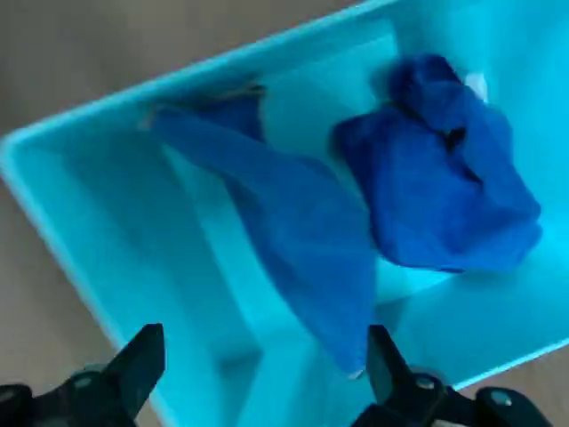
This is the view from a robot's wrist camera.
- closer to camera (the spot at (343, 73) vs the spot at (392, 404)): spot at (392, 404)
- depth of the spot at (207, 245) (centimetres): 27.0
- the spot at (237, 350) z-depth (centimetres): 29.7
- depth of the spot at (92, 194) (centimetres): 20.1
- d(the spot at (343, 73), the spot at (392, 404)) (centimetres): 22.7
